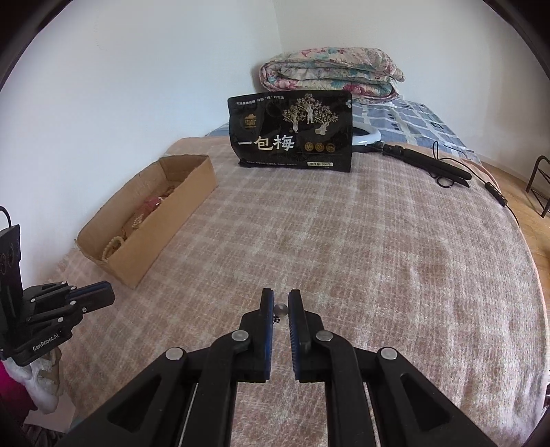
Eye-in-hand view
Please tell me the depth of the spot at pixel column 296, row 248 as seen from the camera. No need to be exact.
25 cm
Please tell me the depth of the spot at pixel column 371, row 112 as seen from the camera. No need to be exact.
72 cm
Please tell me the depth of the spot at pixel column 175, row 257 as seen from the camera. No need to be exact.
27 cm
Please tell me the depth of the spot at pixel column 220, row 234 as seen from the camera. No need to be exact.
29 cm
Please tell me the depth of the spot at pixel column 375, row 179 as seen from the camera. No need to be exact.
33 cm
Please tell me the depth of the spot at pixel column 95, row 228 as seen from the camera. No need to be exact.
29 cm
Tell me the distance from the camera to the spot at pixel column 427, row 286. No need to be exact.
18 cm
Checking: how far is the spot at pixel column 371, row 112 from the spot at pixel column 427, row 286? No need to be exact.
83 cm
